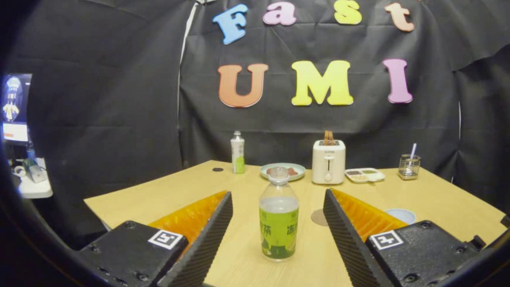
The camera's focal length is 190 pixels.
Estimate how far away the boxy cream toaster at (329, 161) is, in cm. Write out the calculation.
True span ≈ 12.1 cm
Edge pixels: (312, 161), (345, 161)
Span in pixels = 345 - 312 = 33 px
Depth = focal length · true span / span in pixels = 190 · 12.1 / 33 = 69.7 cm
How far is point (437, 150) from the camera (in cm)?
83.0
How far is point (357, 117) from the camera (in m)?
0.945
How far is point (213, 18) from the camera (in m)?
1.113
